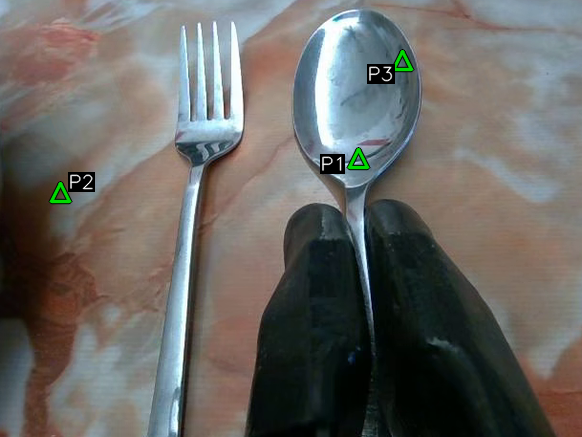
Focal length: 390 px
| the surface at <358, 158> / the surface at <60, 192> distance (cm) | 10.0 |
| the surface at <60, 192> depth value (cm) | 13.1 |
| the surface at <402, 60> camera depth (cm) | 12.6 |
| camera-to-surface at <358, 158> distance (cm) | 12.5 |
